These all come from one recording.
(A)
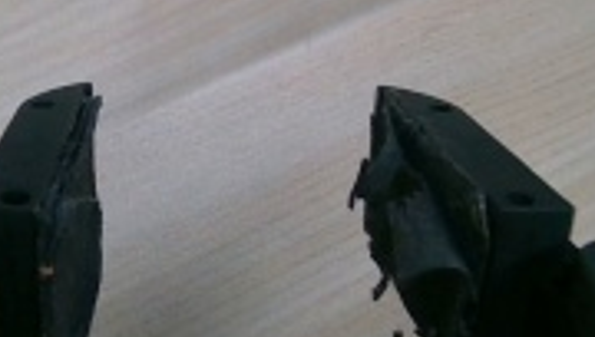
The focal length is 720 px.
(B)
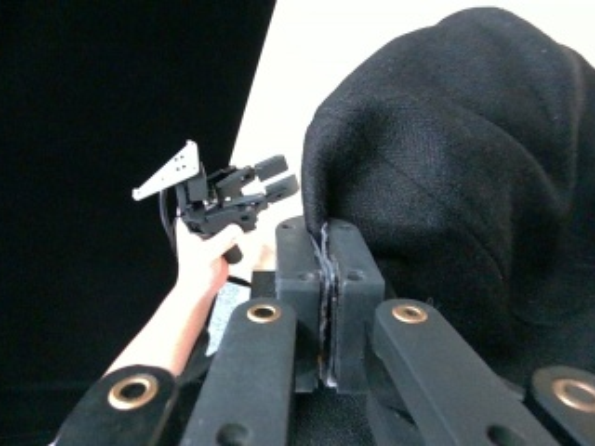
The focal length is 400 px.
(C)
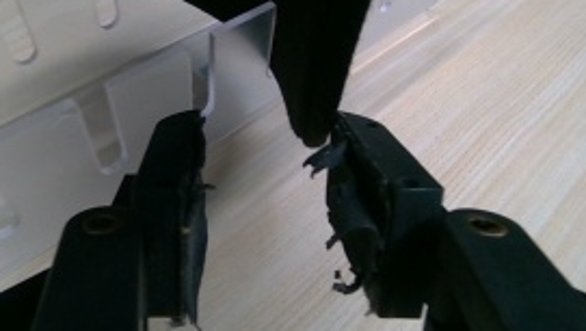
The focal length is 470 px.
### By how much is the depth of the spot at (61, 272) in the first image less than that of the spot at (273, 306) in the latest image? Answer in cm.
9.9 cm

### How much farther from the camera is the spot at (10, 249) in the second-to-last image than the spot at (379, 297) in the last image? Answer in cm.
94.7 cm

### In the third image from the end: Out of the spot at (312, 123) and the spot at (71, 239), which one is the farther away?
the spot at (312, 123)

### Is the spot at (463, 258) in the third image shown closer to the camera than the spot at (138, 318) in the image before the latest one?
yep

